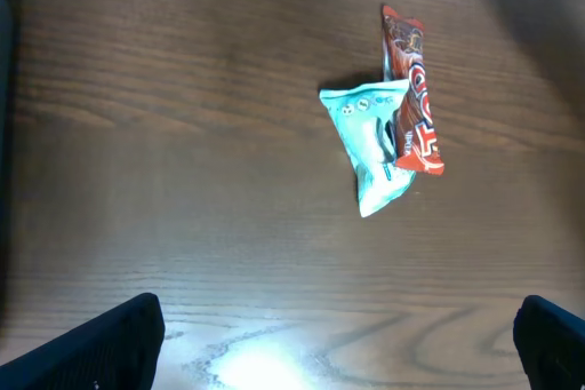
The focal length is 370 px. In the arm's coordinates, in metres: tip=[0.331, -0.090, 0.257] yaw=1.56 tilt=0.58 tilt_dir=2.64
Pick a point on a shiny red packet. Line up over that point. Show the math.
Shiny red packet: at (417, 104)
Going straight down, the gripper lands at: (252, 233)
Error right in the picture ≈ 0.148 m
Error up in the picture ≈ 0.125 m
Picture right, in the arm's axes = (cos(yaw), sin(yaw)) = (cos(1.56), sin(1.56)) = (0.011, 1.000)
Picture up, in the arm's axes = (-sin(yaw), cos(yaw)) = (-1.000, 0.011)
Move = error right · picture right + error up · picture up = 0.148 · (0.011, 1.000) + 0.125 · (-1.000, 0.011) = (-0.123, 0.149) m
Target = tip + move = (0.331, -0.090) + (-0.123, 0.149) = (0.208, 0.059) m
Length of the move = √((-0.123)² + 0.149²) = 0.193 m
Lined up to begin with (within 0.02 m)? 0.193 ≥ 0.02, so no
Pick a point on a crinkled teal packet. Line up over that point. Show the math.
Crinkled teal packet: at (367, 144)
Going straight down, the gripper lands at: (252, 233)
Error right in the picture ≈ 0.098 m
Error up in the picture ≈ 0.083 m
Picture right, in the arm's axes = (cos(yaw), sin(yaw)) = (cos(1.56), sin(1.56)) = (0.011, 1.000)
Picture up, in the arm's axes = (-sin(yaw), cos(yaw)) = (-1.000, 0.011)
Move = error right · picture right + error up · picture up = 0.098 · (0.011, 1.000) + 0.083 · (-1.000, 0.011) = (-0.082, 0.099) m
Target = tip + move = (0.331, -0.090) + (-0.082, 0.099) = (0.249, 0.009) m
Length of the move = √((-0.082)² + 0.099²) = 0.129 m
Lined up to begin with (within 0.02 m)? 0.129 ≥ 0.02, so no
